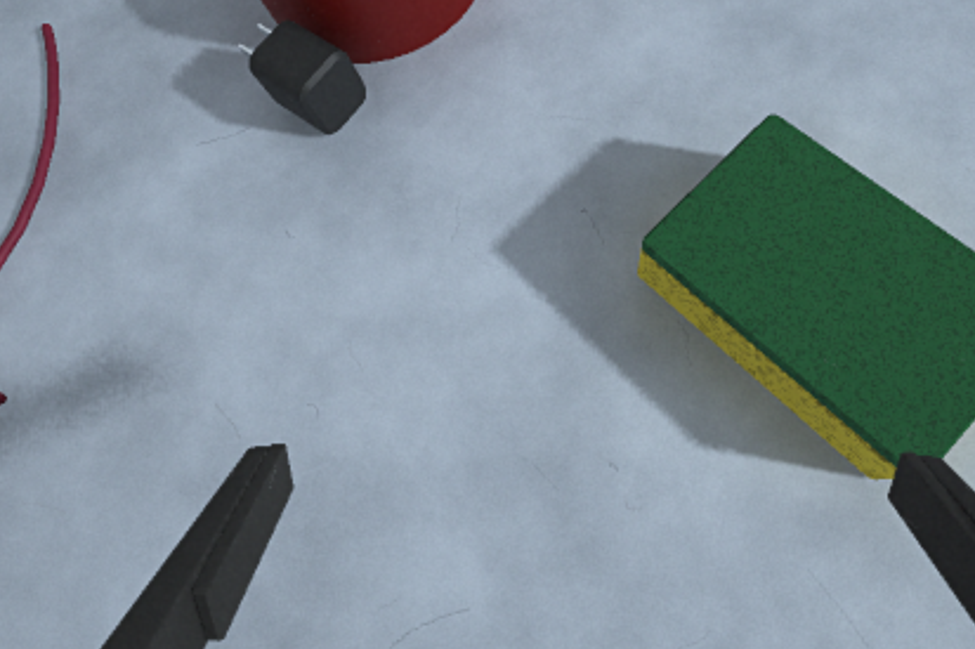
Query: Align with the sponge: left or right?
Result: right
Query: Align with the charger at [308, 76]: left or right?
Result: left
Query: What is the remaining forward travel for the fingers to reach the charger at [308, 76] in cm?
Result: 18.7
Query: what's the forward distance to the sponge from the fingertips along the approach axis
I need it in cm.
Result: 10.3
Query: Tell me the up/down offset of the charger at [308, 76] relative to the end effector's line of sight in the wrist image. I need it in cm.
Result: 3.3 up
